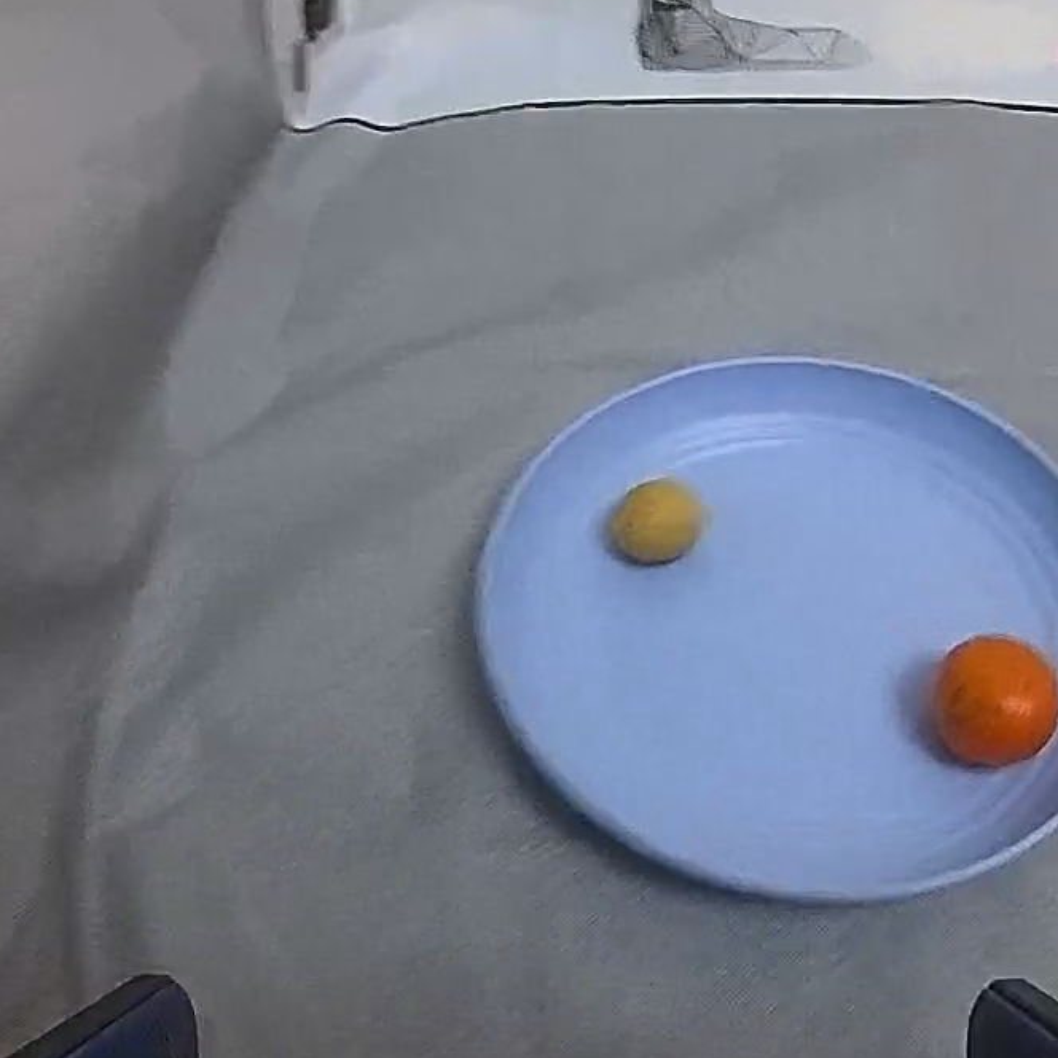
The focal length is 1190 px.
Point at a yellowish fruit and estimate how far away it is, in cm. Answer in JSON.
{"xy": [655, 526], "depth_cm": 36.7}
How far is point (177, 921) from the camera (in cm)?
31.5
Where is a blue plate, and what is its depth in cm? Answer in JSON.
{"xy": [725, 706], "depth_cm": 34.6}
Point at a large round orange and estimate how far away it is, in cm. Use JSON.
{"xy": [1001, 698], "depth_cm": 31.5}
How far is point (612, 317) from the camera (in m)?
0.441
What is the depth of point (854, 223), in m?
0.470
